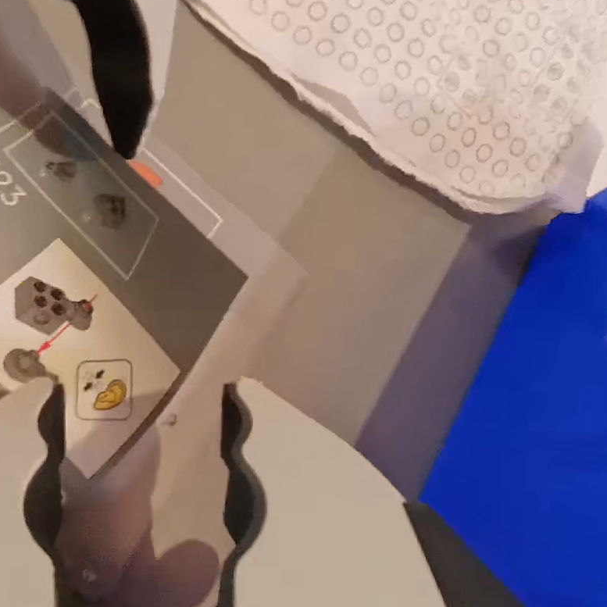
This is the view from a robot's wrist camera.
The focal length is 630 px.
Report the depth value at the point at <283, 383>. In mm, please. Tell me briefly. Looks like 208 millimetres.
What is the direct line distance between the point at <446, 415> and the point at <479, 283>? In mm, please. Tell me briefly. About 56 millimetres.
What's the z-distance of the point at <478, 212> from the camera? In mm, please. Tell me briefly. 268 millimetres.
As seen in the photo, which lies farther from the camera: the point at <446, 415> or the point at <507, 448>? Tell me briefly. The point at <446, 415> is more distant.
